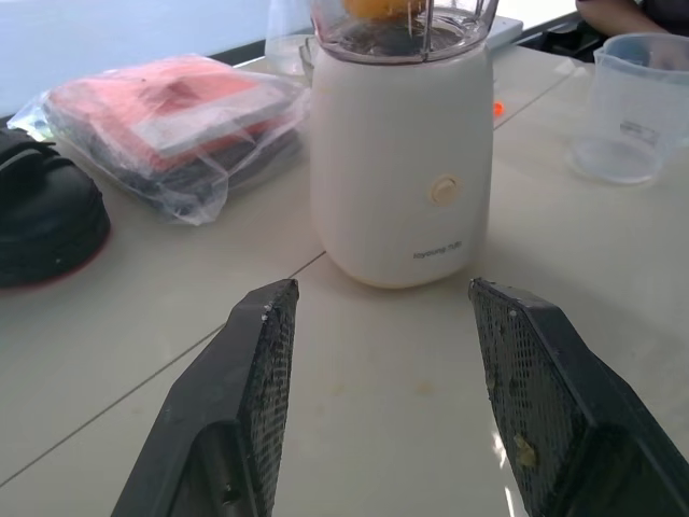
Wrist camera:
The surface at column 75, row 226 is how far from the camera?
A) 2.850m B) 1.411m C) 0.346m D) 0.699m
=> C
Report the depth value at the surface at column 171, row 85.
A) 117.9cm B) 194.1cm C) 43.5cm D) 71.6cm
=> C
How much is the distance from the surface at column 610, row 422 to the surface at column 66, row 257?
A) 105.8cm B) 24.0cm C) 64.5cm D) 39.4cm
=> D
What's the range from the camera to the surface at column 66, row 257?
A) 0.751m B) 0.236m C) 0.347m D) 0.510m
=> C
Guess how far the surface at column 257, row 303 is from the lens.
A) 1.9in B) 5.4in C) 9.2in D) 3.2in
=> D
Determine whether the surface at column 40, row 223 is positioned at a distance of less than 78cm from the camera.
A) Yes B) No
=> A
